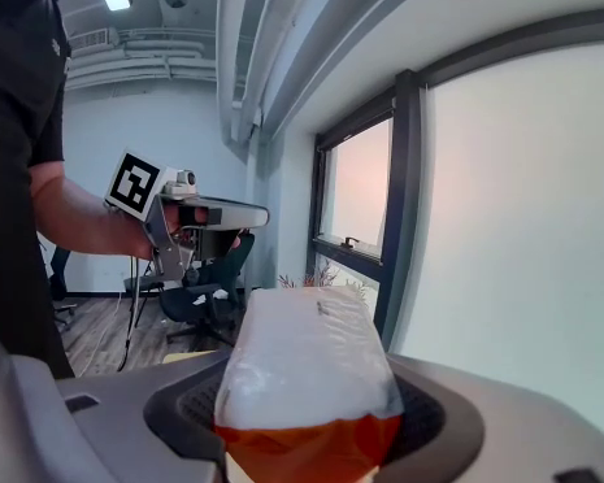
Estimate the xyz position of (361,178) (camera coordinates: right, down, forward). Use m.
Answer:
(0.348, -0.376, 1.107)

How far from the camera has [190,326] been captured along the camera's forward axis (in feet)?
5.66

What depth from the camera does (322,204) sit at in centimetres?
155.8

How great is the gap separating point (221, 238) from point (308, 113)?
48.71 inches

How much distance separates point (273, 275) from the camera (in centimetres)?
178.0

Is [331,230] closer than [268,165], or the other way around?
[331,230]

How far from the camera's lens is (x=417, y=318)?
73.8 cm

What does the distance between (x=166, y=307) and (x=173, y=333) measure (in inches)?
19.31

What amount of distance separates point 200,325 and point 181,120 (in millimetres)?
2332

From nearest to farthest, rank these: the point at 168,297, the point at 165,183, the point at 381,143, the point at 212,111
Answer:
the point at 165,183, the point at 381,143, the point at 168,297, the point at 212,111

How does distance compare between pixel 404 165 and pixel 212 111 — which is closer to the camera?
pixel 404 165

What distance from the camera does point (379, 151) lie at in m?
0.94

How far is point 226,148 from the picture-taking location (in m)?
2.27

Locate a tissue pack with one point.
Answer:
(305, 356)

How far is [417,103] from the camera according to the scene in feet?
2.17

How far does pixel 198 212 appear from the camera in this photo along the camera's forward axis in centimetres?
19.7

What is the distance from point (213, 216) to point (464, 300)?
2.565 ft

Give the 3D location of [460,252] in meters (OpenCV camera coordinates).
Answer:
(0.560, 0.031, 0.575)
